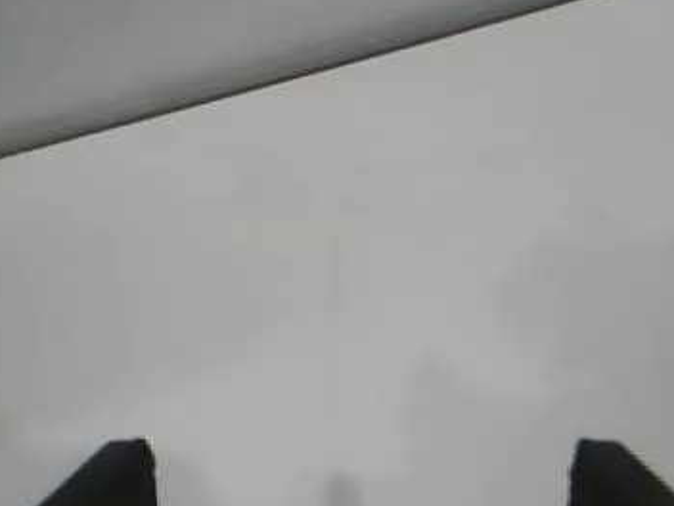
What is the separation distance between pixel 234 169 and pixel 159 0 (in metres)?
0.052

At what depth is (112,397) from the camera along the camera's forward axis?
26.9cm

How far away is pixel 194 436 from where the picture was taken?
0.879 feet

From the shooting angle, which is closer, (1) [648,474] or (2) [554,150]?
(1) [648,474]

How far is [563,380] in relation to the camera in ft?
0.940

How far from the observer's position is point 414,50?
321 mm

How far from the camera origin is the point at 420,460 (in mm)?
273

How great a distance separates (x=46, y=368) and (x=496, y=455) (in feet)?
0.414

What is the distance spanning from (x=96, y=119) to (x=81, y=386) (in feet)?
0.294

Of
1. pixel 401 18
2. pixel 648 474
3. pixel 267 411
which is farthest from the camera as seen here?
pixel 401 18

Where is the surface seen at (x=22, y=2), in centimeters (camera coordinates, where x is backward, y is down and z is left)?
(-26.7, -6.6, 8.3)

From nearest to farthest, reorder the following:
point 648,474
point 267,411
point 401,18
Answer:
point 648,474
point 267,411
point 401,18

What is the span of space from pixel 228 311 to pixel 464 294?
2.74 inches

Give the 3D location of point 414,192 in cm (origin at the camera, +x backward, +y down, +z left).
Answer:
(-30.3, -1.8, -2.4)

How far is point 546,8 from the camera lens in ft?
1.162

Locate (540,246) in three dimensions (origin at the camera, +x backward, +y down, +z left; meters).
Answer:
(-0.301, -0.002, -0.062)

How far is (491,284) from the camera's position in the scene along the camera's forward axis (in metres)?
0.295

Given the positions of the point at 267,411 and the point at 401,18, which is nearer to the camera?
the point at 267,411

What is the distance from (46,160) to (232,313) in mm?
71

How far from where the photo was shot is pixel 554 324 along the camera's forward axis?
29.2cm

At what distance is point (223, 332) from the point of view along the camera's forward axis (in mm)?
280

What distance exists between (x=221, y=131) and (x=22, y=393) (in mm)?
96

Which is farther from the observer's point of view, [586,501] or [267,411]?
[267,411]
